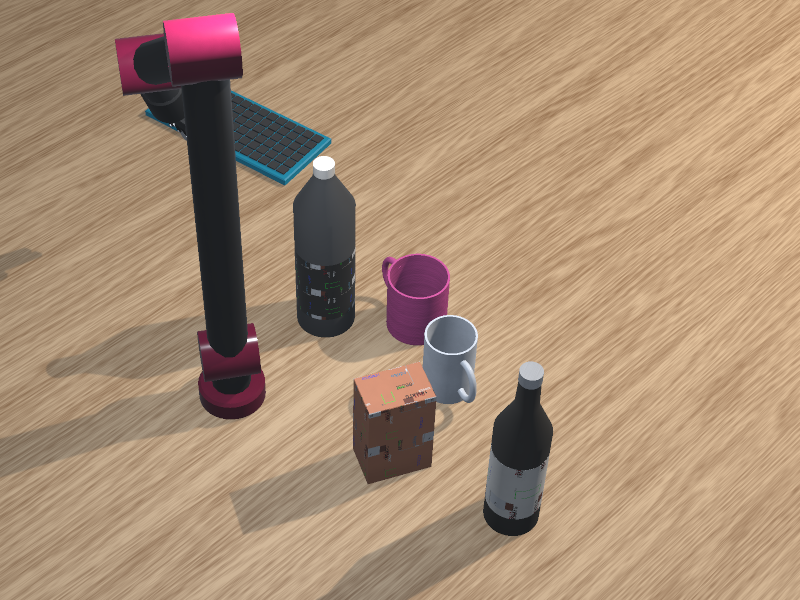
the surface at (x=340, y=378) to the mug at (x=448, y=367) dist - 0.6 feet.
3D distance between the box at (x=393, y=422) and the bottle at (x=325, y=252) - 0.9 feet.
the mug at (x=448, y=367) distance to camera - 6.8 feet.
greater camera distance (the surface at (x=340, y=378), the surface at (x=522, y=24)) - The surface at (x=522, y=24).
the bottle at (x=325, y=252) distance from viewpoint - 6.8 feet.
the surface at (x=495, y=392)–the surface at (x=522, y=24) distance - 2.9 feet.
